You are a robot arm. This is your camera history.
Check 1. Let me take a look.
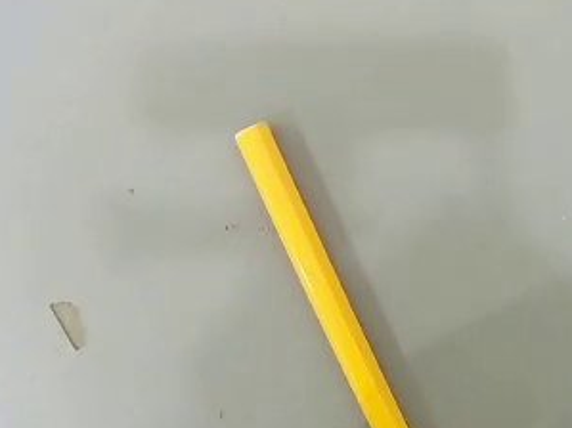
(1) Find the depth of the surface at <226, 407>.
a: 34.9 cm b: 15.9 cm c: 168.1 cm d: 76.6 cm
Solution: b: 15.9 cm
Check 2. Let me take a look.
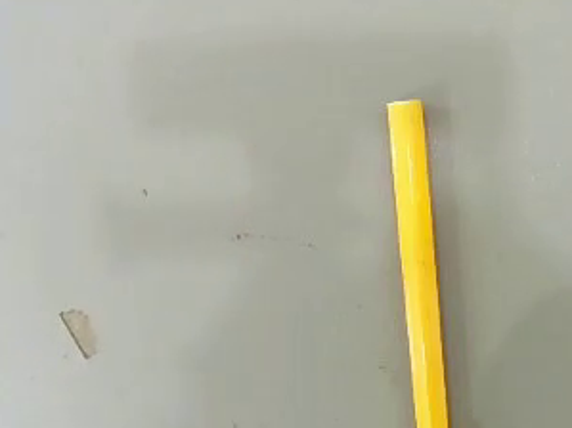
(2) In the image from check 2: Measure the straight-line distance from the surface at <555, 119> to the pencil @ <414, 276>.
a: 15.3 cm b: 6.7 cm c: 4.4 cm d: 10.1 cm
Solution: c: 4.4 cm
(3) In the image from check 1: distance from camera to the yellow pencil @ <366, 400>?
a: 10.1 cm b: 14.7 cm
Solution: b: 14.7 cm
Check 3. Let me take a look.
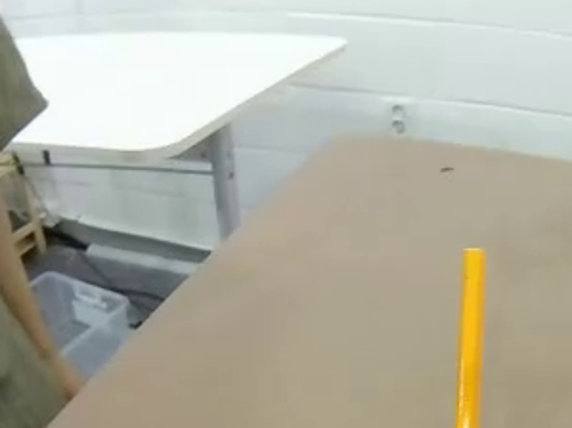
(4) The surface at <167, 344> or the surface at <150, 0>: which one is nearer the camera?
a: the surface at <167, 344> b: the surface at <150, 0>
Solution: a: the surface at <167, 344>
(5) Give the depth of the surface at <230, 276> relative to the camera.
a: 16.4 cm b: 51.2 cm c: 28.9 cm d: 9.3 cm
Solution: b: 51.2 cm
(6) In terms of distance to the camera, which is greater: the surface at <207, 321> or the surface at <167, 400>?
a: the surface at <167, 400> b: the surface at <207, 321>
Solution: b: the surface at <207, 321>
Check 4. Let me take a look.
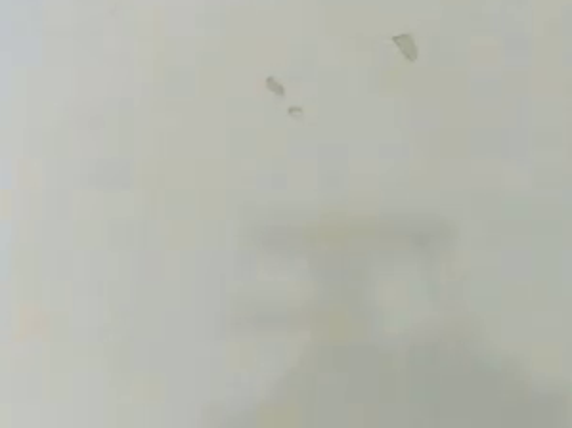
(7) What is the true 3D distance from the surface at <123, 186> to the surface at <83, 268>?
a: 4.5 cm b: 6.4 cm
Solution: a: 4.5 cm
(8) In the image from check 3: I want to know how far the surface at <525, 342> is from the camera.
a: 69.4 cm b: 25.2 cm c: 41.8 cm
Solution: c: 41.8 cm
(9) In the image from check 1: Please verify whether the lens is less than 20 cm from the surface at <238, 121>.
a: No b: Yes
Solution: b: Yes
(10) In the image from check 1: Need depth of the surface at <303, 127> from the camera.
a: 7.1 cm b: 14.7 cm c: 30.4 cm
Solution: b: 14.7 cm
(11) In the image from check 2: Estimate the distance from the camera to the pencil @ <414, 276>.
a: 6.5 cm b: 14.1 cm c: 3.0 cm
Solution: b: 14.1 cm
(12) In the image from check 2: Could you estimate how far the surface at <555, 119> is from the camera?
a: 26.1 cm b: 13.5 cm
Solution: b: 13.5 cm
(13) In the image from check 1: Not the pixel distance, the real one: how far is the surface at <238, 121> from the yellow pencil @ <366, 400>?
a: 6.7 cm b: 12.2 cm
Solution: a: 6.7 cm
